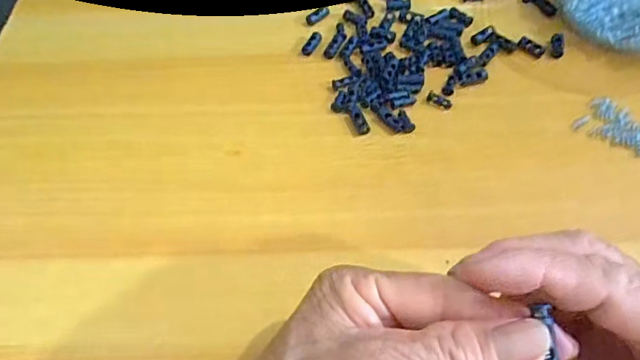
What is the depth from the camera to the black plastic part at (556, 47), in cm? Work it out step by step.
Edge pixels: (556, 32), (556, 58)
Physical size across the line of sight: about 1.8 cm
Size in pixels = 58 - 32 = 26 px
Focal length: about 490 px
Distance = focal length * physical size / size in pixels = 490 * 1.8 / 26 = 33.9 cm
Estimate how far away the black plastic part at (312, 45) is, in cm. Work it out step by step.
Edge pixels: (319, 32), (303, 55)
Physical size across the line of sight: about 2.0 cm
Size in pixels = sqrt((319 - 303)^2 + (55 - 32)^2) = 28 px
Distance = focal length * physical size / size in pixels = 490 * 2.0 / 28 = 35.0 cm
